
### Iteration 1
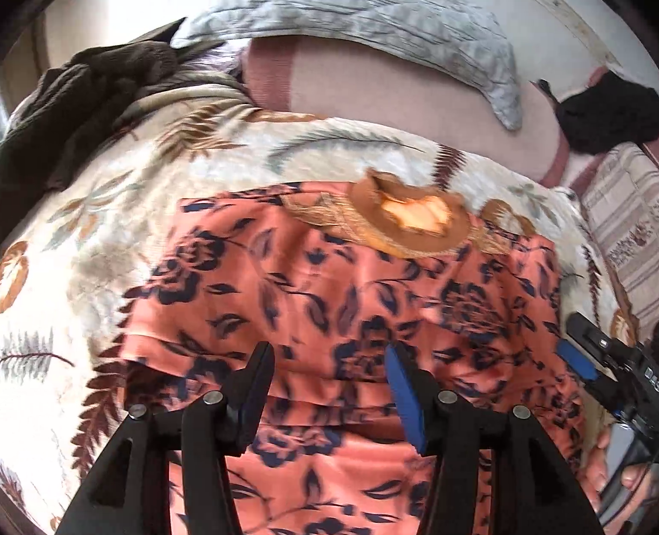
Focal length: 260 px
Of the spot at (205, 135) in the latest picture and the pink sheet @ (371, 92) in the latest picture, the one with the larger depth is the pink sheet @ (371, 92) in the latest picture.

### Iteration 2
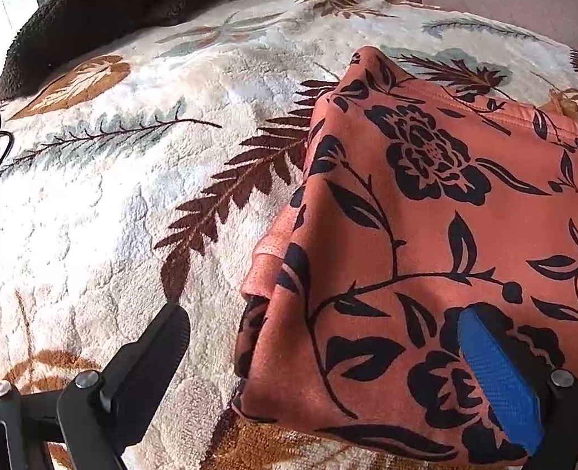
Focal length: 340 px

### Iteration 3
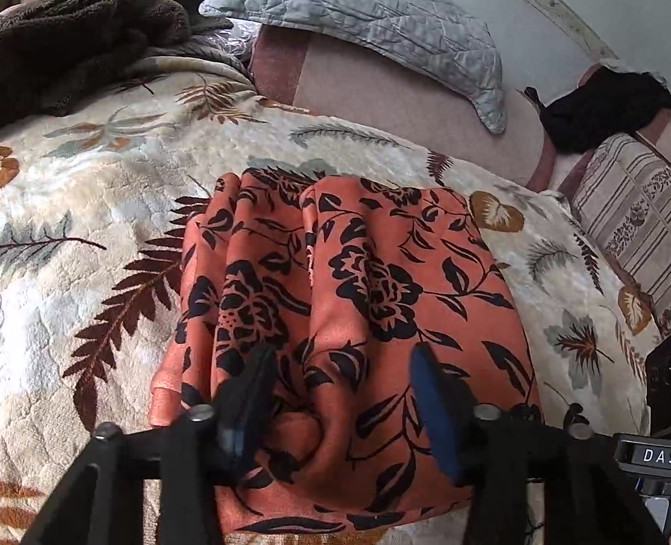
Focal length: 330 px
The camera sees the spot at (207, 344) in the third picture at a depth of 141 mm.
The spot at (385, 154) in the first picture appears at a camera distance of 359 mm.
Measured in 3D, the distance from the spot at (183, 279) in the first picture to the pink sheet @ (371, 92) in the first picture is 478 mm.
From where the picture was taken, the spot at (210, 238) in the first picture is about 198 mm away.
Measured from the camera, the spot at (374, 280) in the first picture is 219 mm away.
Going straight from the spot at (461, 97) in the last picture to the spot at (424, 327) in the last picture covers 584 mm.
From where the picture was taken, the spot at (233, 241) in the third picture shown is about 185 mm away.
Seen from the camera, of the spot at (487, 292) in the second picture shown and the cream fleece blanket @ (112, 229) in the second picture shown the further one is the cream fleece blanket @ (112, 229) in the second picture shown.
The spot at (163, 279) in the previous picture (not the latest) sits 157 mm from the camera.
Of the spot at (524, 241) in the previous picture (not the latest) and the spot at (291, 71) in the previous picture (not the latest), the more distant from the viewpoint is the spot at (291, 71) in the previous picture (not the latest).
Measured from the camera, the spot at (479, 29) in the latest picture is 528 mm away.
